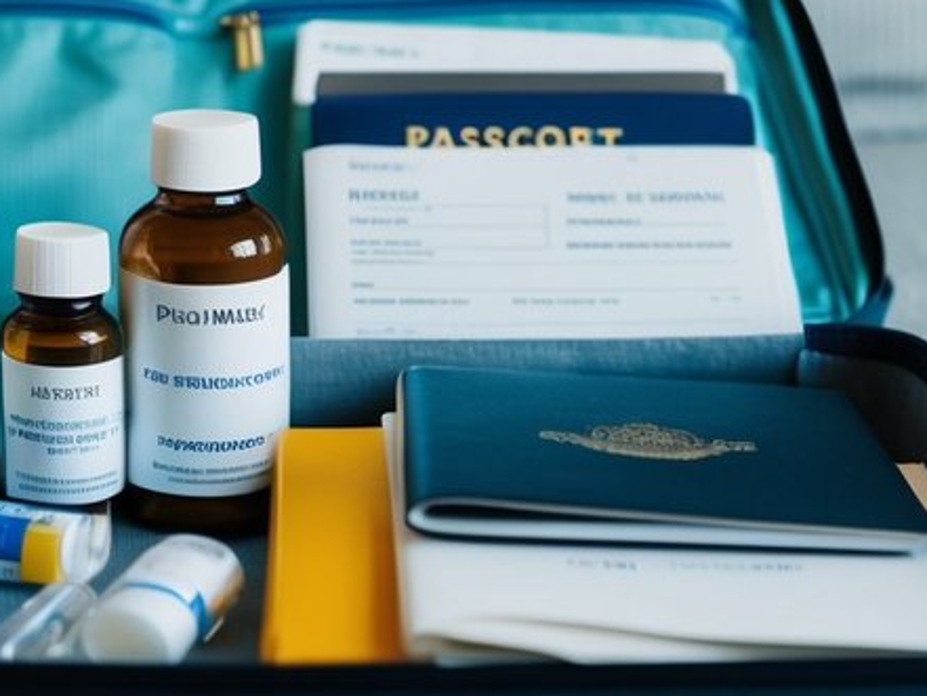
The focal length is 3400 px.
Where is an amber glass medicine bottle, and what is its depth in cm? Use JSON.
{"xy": [202, 331], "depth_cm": 91.5}
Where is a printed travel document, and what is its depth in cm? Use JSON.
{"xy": [703, 598], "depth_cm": 81.9}
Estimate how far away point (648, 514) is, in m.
0.849
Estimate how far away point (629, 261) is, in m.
1.017
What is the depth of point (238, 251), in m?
0.915
